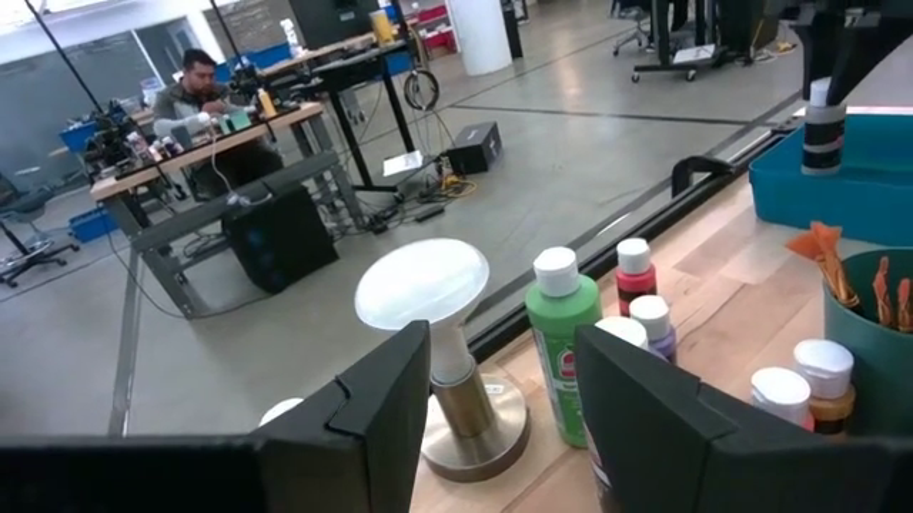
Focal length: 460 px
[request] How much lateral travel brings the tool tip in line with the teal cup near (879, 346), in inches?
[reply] That's 8.3 in to the right.
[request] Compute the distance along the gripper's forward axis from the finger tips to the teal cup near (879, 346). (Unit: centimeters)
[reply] 11.7 cm ahead.
